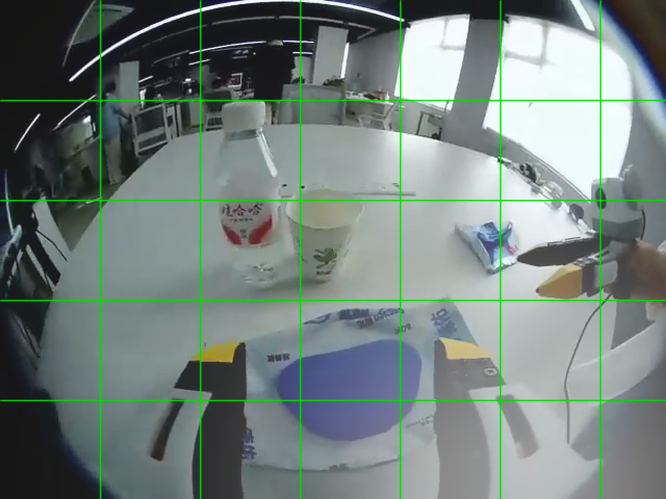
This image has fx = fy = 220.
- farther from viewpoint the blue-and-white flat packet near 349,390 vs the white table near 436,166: The white table.
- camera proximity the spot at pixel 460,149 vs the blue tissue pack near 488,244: The blue tissue pack near 488,244.
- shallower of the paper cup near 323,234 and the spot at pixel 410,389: The spot at pixel 410,389.
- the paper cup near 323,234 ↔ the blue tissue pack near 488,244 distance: 28.1 centimeters.
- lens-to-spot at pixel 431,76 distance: 256.1 centimeters.
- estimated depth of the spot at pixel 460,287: 25.6 centimeters.
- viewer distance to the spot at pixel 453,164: 67.4 centimeters.
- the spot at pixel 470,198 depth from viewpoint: 48.0 centimeters.
